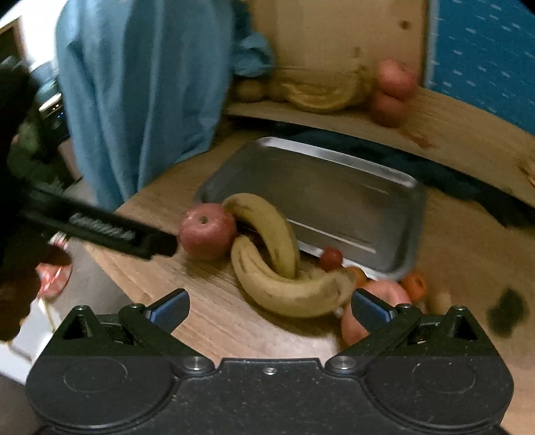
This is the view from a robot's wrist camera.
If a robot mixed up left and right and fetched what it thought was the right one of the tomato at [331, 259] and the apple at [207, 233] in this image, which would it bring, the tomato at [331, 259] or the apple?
the apple
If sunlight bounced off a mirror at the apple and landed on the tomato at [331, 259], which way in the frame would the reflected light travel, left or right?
right
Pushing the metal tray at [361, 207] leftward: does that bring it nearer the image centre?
yes
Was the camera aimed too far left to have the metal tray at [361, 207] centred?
yes
